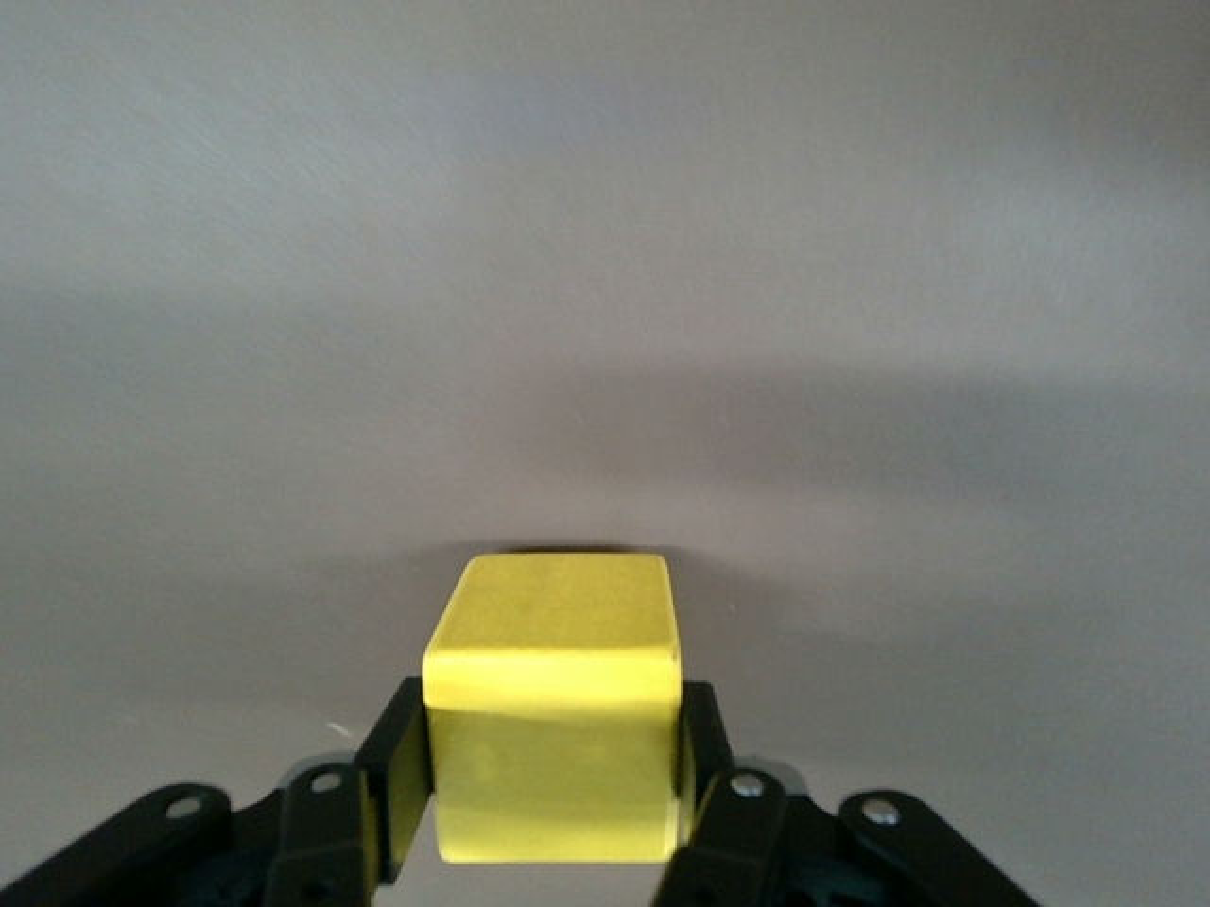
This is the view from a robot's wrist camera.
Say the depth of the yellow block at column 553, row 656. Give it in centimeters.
That's 13.7 centimeters.
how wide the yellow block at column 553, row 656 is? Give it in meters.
Somewhere near 0.047 meters.
